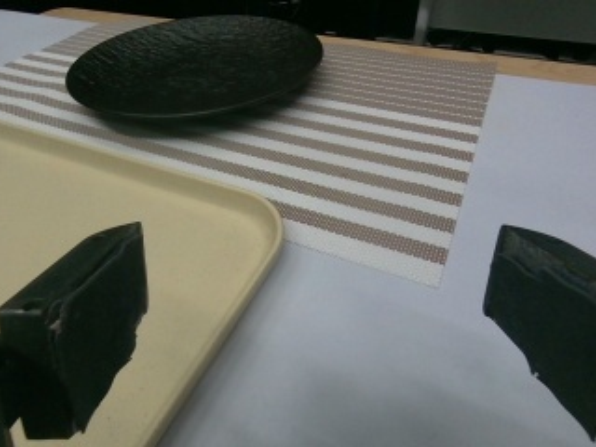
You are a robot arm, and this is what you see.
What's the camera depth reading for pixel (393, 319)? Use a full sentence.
Along the camera's viewing axis, pixel (393, 319) is 17.1 cm out.
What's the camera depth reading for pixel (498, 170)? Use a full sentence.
Along the camera's viewing axis, pixel (498, 170) is 24.5 cm out.
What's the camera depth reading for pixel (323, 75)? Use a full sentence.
Along the camera's viewing axis, pixel (323, 75) is 35.1 cm out.
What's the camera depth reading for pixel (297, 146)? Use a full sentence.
Along the camera's viewing axis, pixel (297, 146) is 26.9 cm out.
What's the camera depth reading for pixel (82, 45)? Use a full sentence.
Along the camera's viewing axis, pixel (82, 45) is 42.9 cm out.
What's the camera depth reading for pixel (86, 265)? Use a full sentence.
Along the camera's viewing axis, pixel (86, 265) is 6.9 cm out.
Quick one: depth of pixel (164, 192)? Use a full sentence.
The distance from the camera to pixel (164, 192) is 23.0 cm.
